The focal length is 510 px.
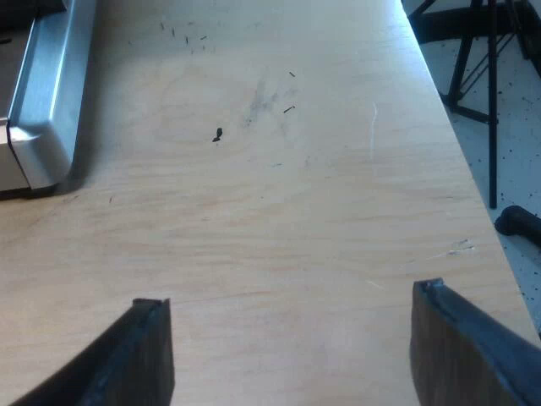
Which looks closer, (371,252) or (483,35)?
(371,252)

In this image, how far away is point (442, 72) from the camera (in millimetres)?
1312

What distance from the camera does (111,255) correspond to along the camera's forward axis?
325mm

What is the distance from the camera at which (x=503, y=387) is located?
77mm

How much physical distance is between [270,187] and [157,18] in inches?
8.45

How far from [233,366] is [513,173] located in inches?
39.30

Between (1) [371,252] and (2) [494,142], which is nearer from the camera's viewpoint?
(1) [371,252]

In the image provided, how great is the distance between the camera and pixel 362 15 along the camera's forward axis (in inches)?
17.06

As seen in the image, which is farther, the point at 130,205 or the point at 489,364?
the point at 130,205

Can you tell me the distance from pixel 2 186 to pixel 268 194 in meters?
0.177

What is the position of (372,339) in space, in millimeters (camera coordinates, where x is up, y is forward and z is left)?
(-69, 281, -51)

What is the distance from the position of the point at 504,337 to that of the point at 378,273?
0.705ft

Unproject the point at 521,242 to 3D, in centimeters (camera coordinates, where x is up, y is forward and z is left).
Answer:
(-5.8, 100.5, -47.0)

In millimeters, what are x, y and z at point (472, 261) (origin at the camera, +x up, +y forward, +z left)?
(-29, 302, -113)

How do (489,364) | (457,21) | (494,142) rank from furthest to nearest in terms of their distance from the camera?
1. (457,21)
2. (494,142)
3. (489,364)

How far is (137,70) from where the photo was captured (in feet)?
1.379

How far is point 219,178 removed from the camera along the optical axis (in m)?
0.352

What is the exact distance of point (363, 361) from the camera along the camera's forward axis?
0.904 feet

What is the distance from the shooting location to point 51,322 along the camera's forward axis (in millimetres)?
304

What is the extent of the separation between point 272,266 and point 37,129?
16.8 centimetres

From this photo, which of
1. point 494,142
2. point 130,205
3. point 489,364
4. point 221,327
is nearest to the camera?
point 489,364

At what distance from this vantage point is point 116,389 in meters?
0.081

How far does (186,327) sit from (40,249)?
114 millimetres
